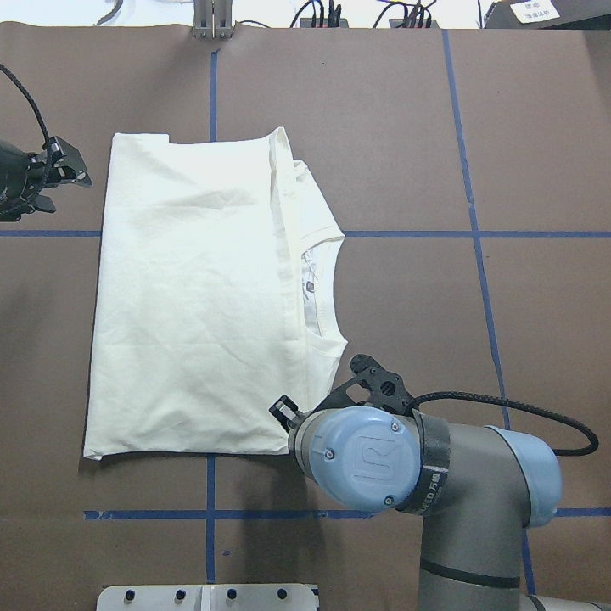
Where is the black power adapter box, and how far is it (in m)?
(501, 14), 1.122 m
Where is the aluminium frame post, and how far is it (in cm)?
(212, 19), 99.2 cm
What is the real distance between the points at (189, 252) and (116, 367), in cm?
20.2
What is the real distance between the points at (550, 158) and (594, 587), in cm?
62.5
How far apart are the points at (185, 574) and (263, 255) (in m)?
0.448
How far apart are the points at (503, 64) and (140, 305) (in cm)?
74.8
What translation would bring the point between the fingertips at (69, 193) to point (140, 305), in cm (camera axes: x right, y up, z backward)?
8.0, -14.4, -8.0
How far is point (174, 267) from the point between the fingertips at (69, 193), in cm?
18.6
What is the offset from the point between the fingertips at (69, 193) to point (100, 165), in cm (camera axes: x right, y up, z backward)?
0.4, 7.7, -17.3
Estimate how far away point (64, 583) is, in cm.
72.8
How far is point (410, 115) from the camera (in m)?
0.979
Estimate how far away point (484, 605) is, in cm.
44.1
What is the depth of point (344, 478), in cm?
43.6
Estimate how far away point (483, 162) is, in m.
0.943
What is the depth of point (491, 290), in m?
0.866
